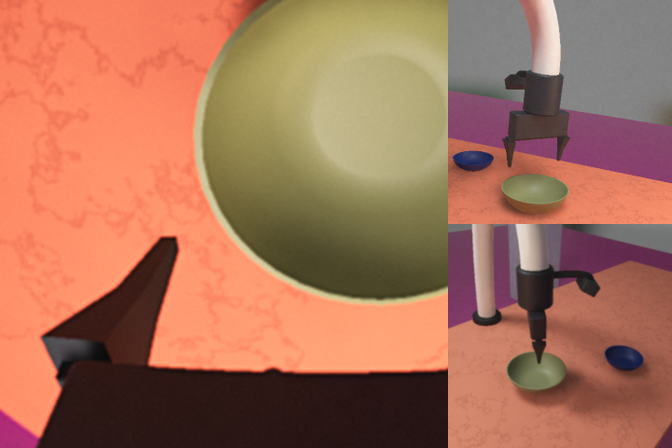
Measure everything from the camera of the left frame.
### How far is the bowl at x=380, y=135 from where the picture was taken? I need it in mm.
It's roughly 234 mm from the lens.

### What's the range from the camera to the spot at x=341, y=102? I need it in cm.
Looks like 23.0 cm.

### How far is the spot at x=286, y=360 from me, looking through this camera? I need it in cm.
I'd say 32.0 cm.

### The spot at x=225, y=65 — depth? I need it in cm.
Roughly 19.7 cm.

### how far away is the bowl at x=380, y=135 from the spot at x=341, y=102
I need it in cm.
Roughly 2.2 cm in a straight line.

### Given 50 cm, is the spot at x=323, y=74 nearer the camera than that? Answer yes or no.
yes

